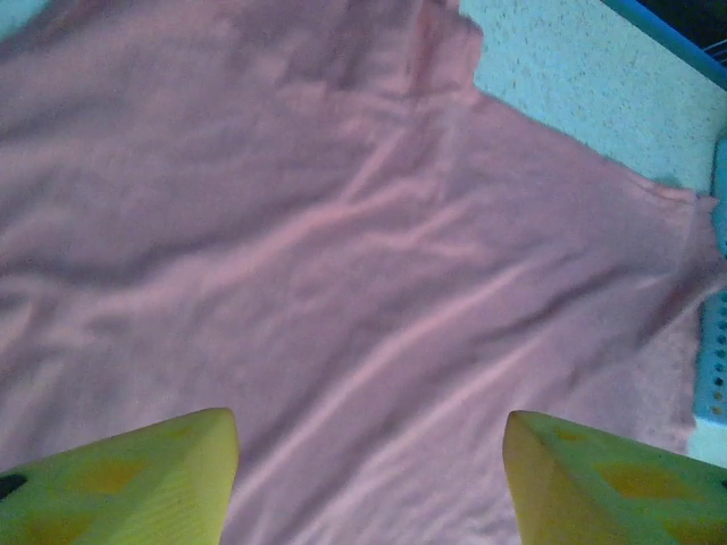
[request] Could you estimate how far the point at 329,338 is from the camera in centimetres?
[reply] 27.2
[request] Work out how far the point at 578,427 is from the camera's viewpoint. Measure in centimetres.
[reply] 8.0
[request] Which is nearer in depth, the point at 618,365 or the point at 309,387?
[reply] point at 309,387
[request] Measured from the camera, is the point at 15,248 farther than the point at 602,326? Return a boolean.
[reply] False
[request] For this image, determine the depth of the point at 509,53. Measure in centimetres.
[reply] 34.1
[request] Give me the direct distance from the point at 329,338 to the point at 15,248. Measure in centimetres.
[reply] 16.5
